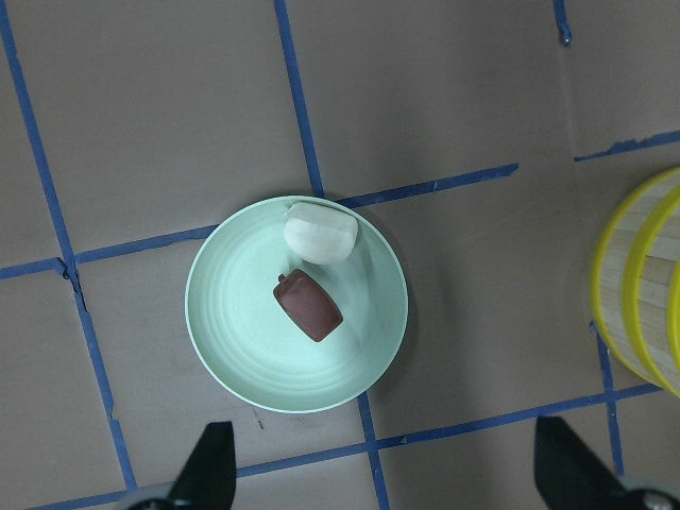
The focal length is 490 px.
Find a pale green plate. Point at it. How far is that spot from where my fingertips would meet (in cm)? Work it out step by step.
Where the fingertips would meet: at (381, 433), depth ≈ 16.0 cm
Pale green plate: at (249, 344), depth ≈ 46.7 cm
Ahead = object depth - fingertip depth = 46.7 - 16.0 = 30.7 cm
Right of the fingertips ≈ -10.1 cm
Down from the fingertips ≈ 2.6 cm
Distance = √(ahead² + right² + down²) = √(30.7² + (-10.1)² + 2.6²) = 32.4 cm
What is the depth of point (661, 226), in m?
0.404
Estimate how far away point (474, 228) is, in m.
0.464
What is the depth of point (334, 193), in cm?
45.8
